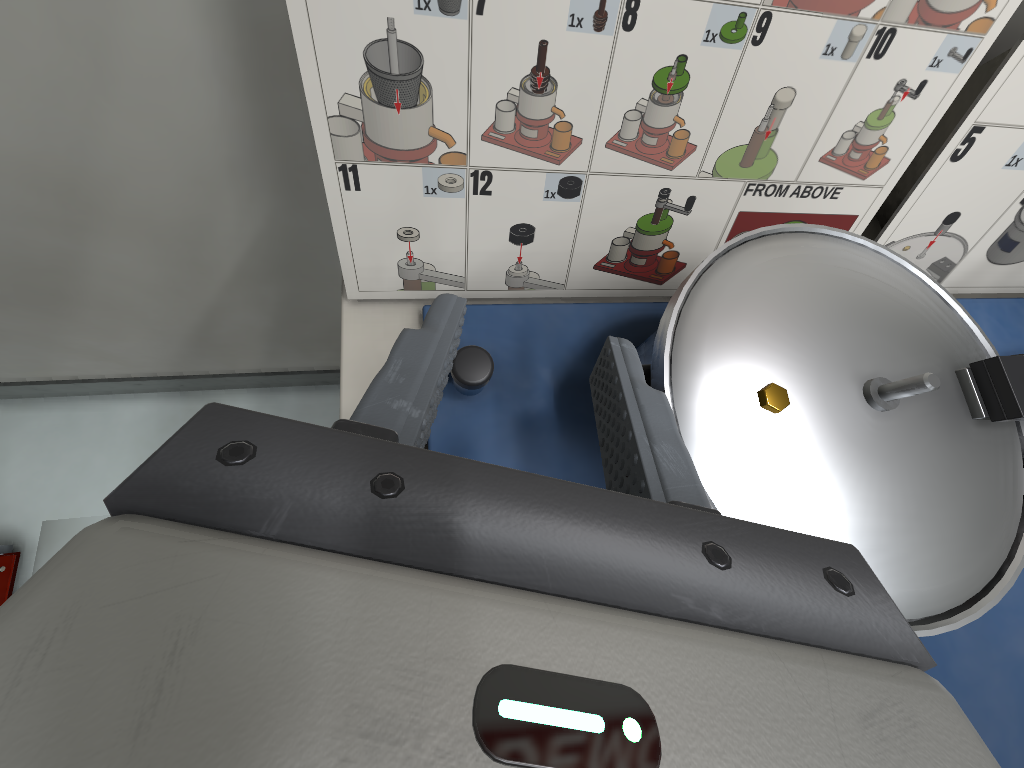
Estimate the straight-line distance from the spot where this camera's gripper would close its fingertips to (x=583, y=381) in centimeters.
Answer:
16.9

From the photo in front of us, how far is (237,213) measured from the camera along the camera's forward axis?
493mm

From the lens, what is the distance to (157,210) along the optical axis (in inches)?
18.76

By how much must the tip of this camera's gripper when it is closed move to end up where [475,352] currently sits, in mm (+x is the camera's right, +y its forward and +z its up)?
(-31, 118, 4)

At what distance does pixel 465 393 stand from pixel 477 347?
0.124 ft

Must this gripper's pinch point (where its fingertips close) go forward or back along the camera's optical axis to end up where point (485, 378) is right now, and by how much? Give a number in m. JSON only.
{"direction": "forward", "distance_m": 0.114}

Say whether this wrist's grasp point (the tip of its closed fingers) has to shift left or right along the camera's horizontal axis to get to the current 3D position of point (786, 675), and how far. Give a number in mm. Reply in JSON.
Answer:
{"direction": "right", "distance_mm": 26}

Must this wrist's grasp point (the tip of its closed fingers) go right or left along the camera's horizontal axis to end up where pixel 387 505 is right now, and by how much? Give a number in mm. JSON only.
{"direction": "left", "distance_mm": 24}

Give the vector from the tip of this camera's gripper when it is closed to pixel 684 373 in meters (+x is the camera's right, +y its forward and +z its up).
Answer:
(0.074, 0.044, -0.011)

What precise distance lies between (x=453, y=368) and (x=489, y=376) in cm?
2.3

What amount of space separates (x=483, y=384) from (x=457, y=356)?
0.024 meters

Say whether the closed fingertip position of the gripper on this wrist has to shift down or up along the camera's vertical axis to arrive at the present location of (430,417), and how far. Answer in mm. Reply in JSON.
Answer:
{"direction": "down", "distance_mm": 24}

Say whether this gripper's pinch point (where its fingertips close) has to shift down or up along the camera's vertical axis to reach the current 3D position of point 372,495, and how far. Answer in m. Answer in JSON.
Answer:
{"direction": "down", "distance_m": 0.031}

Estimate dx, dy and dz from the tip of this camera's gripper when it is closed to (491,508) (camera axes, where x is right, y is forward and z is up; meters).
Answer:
(-0.010, -0.091, -0.034)

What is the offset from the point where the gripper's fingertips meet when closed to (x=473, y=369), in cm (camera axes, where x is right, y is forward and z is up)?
(-3.2, 11.4, -0.7)

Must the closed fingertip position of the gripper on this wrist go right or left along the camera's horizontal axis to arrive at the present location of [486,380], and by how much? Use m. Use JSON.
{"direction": "left", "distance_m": 0.023}

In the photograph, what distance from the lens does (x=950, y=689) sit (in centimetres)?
29.2

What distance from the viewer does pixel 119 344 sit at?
2.612 ft

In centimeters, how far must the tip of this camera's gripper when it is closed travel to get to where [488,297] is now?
18.4

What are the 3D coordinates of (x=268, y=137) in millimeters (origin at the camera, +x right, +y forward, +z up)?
(-233, 400, 236)
